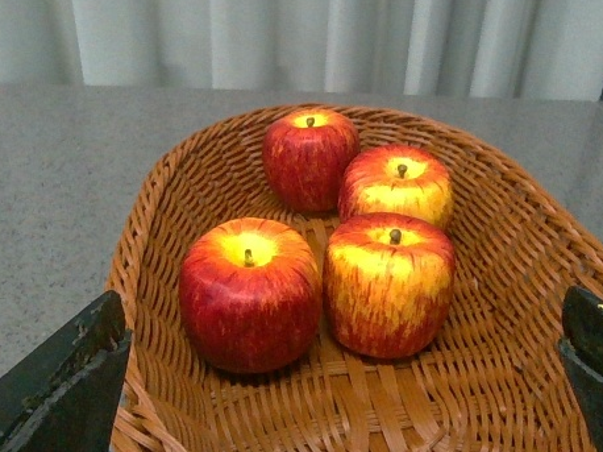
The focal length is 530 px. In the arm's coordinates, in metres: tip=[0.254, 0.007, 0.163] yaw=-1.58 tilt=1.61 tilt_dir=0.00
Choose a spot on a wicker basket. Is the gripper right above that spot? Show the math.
Wicker basket: at (148, 258)
Spot straight below the gripper: below the picture
Gap right in the picture ≈ -0.077 m
Gap up in the picture ≈ 0.138 m
Picture right, in the arm's axes = (cos(yaw), sin(yaw)) = (cos(-1.58), sin(-1.58)) = (-0.009, -1.000)
Picture up, in the arm's axes = (-sin(yaw), cos(yaw)) = (1.000, -0.009)
Move = gap right · picture right + gap up · picture up = -0.077 · (-0.009, -1.000) + 0.138 · (1.000, -0.009) = (0.139, 0.076) m
New position = tip + move = (0.254, 0.007) + (0.139, 0.076) = (0.393, 0.083) m
Distance to move = √(0.139² + 0.076²) = 0.158 m
Lined up (within 0.02 m)? 0.158 ≥ 0.02, so no
